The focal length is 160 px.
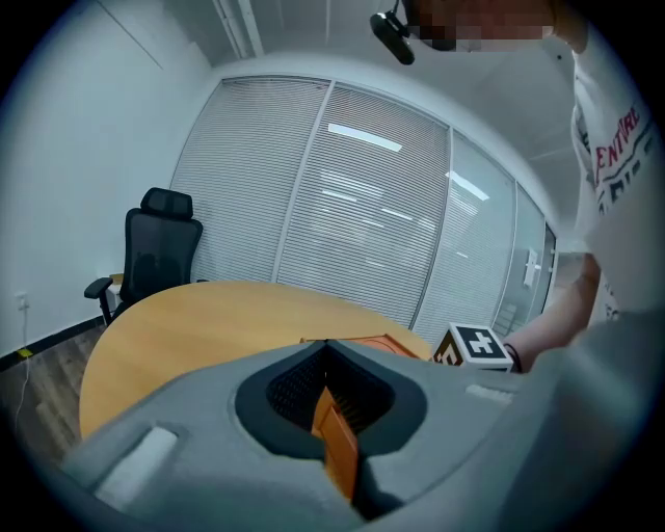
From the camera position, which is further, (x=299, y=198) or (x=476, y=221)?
(x=476, y=221)

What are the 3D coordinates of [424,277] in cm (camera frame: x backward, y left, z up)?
(-112.7, -72.8, -10.9)

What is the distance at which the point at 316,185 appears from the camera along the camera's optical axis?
990 millimetres

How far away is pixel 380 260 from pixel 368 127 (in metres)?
1.032

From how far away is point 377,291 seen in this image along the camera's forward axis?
110.8cm

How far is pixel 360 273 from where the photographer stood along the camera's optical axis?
3.553 ft

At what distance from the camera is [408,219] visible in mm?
1065

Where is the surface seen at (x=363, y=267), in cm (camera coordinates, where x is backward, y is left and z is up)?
(-108.0, -21.8, -2.4)

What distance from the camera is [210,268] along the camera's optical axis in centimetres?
101.6

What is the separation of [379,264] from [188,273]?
1.349 m

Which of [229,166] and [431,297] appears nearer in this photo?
[229,166]

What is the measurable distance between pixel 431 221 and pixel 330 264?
2.792 ft

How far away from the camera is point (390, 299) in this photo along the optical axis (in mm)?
1124

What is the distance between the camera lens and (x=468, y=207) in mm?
1092

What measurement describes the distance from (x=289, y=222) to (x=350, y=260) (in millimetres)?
484

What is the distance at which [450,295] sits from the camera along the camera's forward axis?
1.170 m
